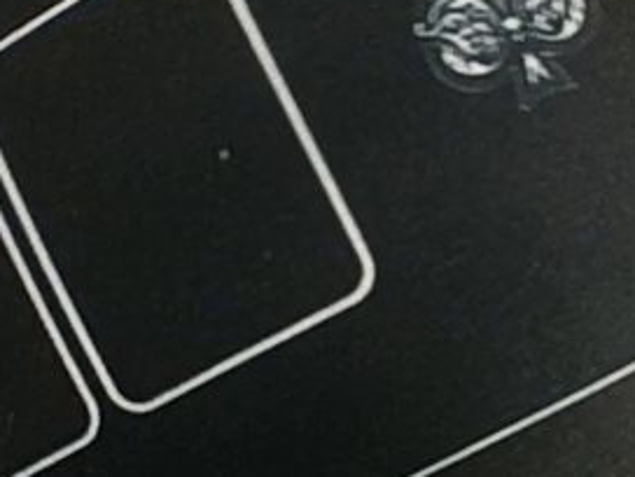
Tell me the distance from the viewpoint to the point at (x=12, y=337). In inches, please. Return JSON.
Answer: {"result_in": 3}
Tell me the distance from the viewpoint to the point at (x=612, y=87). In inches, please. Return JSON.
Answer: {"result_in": 3}
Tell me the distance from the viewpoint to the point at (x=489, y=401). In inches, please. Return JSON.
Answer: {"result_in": 3}
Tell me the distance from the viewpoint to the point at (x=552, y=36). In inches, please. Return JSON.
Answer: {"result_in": 3}
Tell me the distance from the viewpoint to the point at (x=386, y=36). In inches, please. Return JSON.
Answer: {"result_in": 3}
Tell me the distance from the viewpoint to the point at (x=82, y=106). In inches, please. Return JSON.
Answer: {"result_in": 3}
